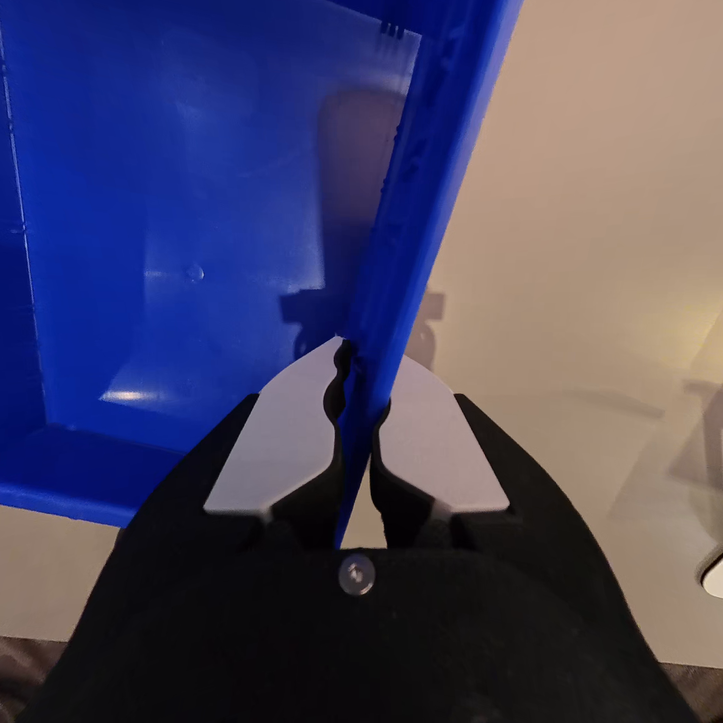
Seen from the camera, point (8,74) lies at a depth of 14.0 cm.
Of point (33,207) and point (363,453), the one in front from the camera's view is point (363,453).
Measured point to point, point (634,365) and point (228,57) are 28.0 cm apart.
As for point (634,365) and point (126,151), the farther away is point (634,365).
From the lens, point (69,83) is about 14.1 cm away.
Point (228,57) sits 13.7 cm from the camera.
